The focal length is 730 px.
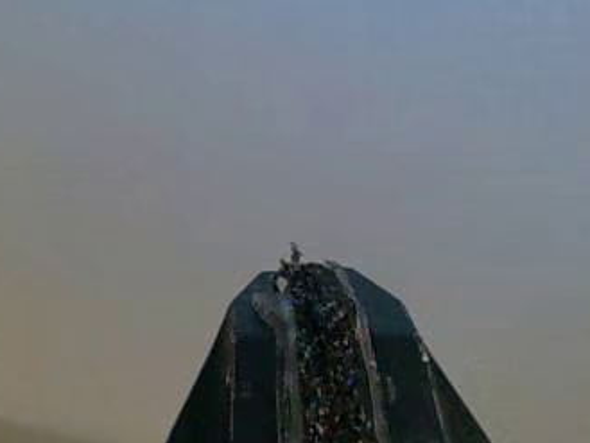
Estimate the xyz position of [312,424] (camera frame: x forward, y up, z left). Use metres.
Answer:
(0.074, -0.021, -0.002)

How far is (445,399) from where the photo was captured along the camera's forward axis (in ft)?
0.269

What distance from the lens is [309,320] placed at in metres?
0.087

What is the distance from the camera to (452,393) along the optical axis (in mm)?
84

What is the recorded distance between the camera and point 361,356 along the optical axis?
83 mm

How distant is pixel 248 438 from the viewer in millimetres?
72

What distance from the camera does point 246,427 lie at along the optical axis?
0.073 metres

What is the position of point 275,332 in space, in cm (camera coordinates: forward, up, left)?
(8.4, -1.3, 0.2)

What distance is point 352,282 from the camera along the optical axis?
0.094 m

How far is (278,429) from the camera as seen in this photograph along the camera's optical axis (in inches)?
2.88

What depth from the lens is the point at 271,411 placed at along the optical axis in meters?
0.075
